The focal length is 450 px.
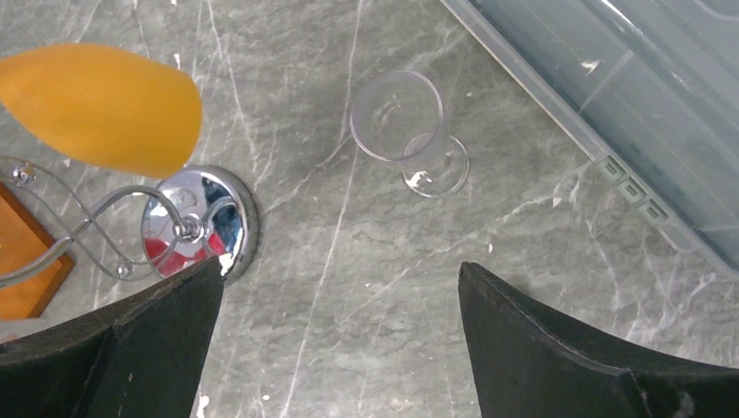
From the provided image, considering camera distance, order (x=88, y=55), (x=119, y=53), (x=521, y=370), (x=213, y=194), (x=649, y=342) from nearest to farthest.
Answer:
1. (x=521, y=370)
2. (x=88, y=55)
3. (x=119, y=53)
4. (x=649, y=342)
5. (x=213, y=194)

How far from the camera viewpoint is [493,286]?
0.12 metres

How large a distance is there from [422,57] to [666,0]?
266 millimetres

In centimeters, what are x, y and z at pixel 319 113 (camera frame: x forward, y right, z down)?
(49.6, -5.6, -10.5)

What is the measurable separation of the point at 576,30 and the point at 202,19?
43.8cm

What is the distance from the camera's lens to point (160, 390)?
0.332ft

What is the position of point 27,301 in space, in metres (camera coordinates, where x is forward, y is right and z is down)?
(0.557, -0.436, 0.118)

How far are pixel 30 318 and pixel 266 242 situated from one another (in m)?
0.34

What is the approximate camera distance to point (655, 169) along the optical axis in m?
0.30

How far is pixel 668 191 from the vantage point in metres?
0.30

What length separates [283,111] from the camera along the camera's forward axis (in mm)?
506

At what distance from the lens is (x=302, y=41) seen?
505mm

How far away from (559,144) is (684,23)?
216mm

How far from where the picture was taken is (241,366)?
1.652ft

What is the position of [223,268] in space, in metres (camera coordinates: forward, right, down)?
(0.493, -0.161, 0.065)

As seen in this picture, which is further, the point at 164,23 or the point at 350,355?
the point at 164,23

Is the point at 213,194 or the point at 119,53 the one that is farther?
the point at 213,194

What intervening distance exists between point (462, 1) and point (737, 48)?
186 millimetres

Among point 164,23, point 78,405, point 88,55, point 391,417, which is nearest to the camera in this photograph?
point 78,405

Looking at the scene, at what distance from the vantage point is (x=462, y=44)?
46.2 cm

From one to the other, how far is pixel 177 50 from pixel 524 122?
1.355 ft

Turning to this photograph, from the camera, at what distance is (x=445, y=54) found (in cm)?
46.6
